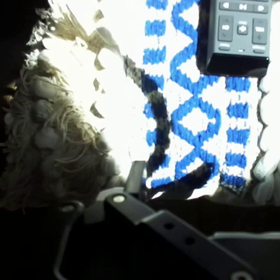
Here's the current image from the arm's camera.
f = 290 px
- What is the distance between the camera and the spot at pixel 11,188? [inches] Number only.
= 9.1
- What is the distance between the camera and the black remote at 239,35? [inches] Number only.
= 7.9
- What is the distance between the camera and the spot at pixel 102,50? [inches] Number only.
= 8.5
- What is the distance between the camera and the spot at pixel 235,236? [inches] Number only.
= 3.7
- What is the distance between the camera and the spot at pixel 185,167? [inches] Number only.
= 8.5
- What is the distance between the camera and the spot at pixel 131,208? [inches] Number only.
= 4.3
